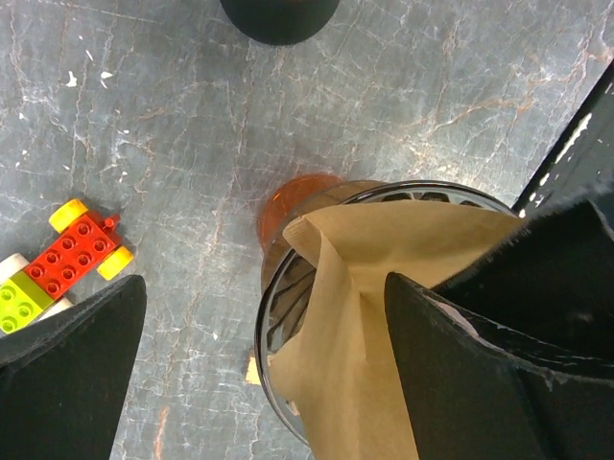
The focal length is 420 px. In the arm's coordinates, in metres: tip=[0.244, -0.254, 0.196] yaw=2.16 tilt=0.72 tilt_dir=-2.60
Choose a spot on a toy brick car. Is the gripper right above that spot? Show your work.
Toy brick car: pixel (34, 283)
Where the gripper would land: (255, 216)
Gap right in the picture ≈ -0.162 m
Gap up in the picture ≈ -0.043 m
Picture right, in the arm's axes = (cos(yaw), sin(yaw)) = (cos(2.16), sin(2.16)) = (-0.556, 0.831)
Picture up, in the arm's axes = (-sin(yaw), cos(yaw)) = (-0.831, -0.556)
Move = gap right × picture right + gap up × picture up = -0.162 × (-0.556, 0.831) + (-0.043) × (-0.831, -0.556) = (0.126, -0.111) m
New position = tip + move = (0.244, -0.254) + (0.126, -0.111) = (0.370, -0.365) m
Length of the move = √(0.126² + (-0.111)²) = 0.168 m
Lined up (within 0.02 m)? 0.168 ≥ 0.02, so no
